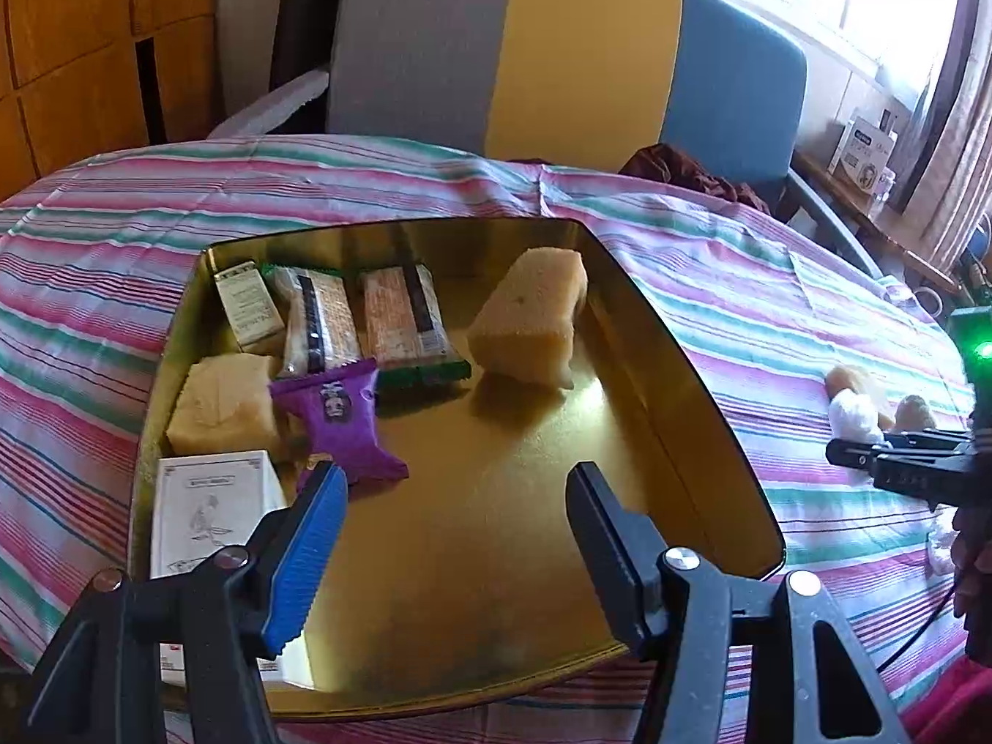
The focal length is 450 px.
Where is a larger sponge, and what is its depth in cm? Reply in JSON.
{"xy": [528, 318], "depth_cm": 23.1}
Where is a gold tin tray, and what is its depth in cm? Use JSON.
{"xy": [678, 380], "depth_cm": 23.2}
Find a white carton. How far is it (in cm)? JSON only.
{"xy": [213, 515], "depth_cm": 14.8}
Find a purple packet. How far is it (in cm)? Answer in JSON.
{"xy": [341, 417], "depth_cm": 20.8}
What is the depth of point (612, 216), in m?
0.443
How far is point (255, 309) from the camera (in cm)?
25.5
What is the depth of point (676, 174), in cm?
64.3
